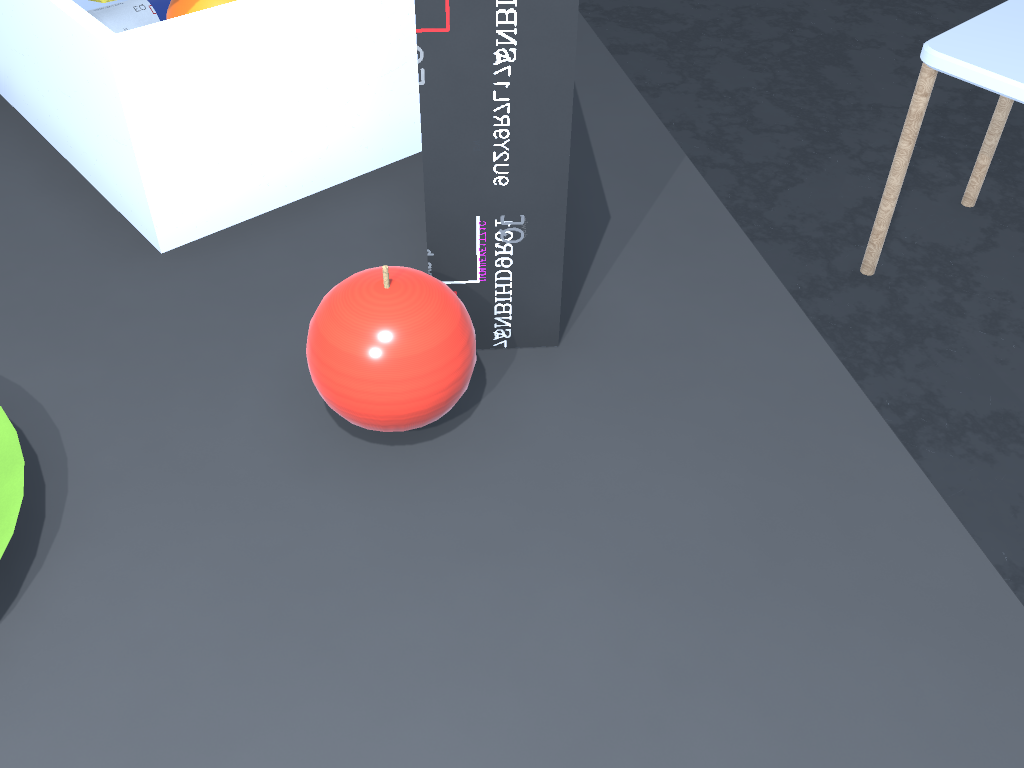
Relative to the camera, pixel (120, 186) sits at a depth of 565 mm.
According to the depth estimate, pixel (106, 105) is 520 mm from the camera.
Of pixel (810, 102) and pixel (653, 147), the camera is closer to pixel (653, 147).
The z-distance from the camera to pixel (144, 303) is 527 mm.
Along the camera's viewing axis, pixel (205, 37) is 510 mm out.
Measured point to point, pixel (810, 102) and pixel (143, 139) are 2288 mm apart.
